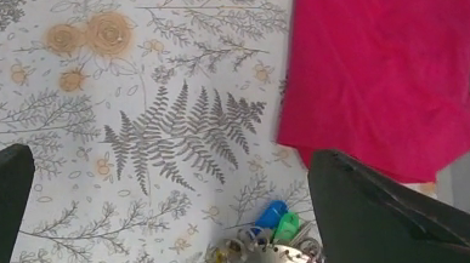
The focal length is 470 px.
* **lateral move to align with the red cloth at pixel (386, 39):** 22 centimetres right.
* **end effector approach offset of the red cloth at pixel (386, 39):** 28 centimetres.
